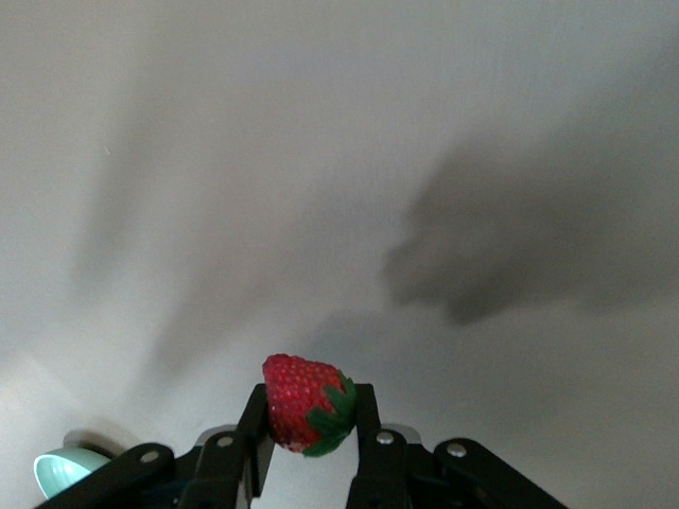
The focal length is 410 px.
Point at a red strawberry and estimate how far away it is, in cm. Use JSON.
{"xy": [310, 395], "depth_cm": 13.8}
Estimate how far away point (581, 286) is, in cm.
16.0
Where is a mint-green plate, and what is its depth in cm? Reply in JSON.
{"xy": [59, 469], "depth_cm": 42.1}
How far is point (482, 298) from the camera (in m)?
0.179
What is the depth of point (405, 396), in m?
0.218
